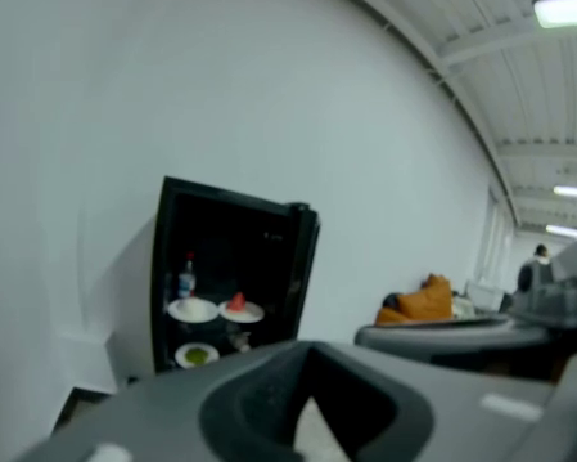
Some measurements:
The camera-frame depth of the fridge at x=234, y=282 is 32.1 in.
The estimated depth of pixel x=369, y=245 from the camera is 45.5 in.
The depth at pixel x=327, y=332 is 42.9 in.
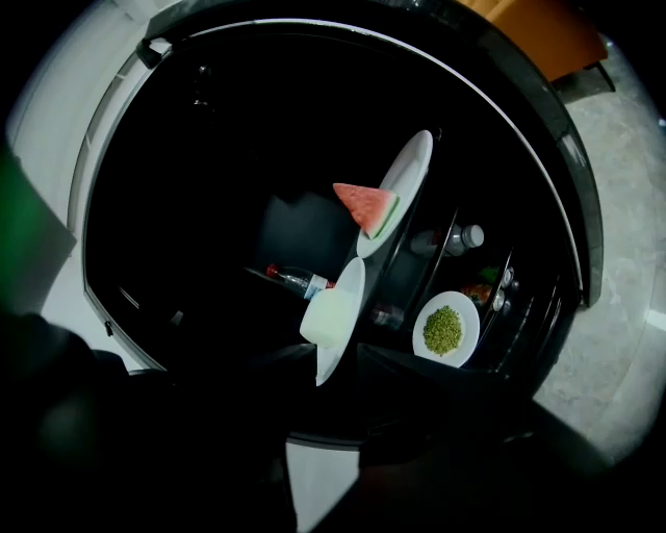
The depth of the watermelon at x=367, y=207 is 6.2 in.
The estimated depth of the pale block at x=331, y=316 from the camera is 6.1 in.
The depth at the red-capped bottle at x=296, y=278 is 13.9 in.
